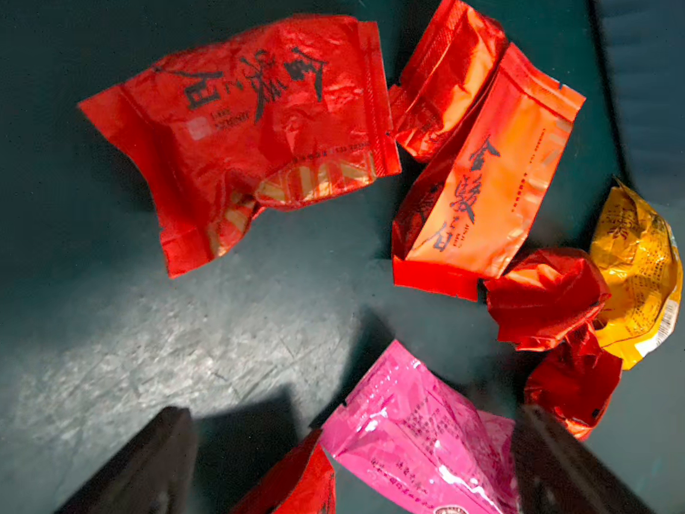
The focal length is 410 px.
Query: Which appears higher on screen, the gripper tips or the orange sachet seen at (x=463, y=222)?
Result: the orange sachet seen at (x=463, y=222)
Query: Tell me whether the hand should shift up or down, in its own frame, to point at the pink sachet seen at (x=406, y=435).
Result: down
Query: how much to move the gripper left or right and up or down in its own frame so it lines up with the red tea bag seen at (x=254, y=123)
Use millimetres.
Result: 30 left, then 55 up
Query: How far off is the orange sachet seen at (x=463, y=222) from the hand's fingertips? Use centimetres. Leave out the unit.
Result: 9.3
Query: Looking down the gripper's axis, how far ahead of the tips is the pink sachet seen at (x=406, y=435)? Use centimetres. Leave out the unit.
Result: 5.1
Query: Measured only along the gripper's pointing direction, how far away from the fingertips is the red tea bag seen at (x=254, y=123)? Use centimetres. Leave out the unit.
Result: 5.3
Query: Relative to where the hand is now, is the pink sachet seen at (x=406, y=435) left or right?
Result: right
